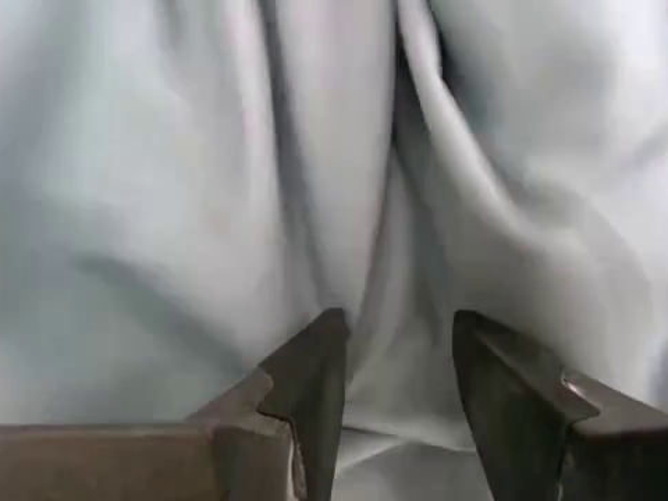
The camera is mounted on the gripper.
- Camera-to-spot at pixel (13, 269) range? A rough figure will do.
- Its depth is about 11 cm.
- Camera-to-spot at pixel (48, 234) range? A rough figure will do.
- Its depth is about 10 cm.
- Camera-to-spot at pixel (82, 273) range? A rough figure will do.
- Its depth is about 10 cm.
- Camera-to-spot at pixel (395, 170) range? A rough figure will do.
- Its depth is about 11 cm.
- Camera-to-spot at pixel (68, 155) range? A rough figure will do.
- Its depth is about 10 cm.
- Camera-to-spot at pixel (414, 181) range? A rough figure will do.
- Its depth is about 10 cm.
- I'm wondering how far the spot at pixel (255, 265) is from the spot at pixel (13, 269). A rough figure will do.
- Roughly 6 cm in a straight line.
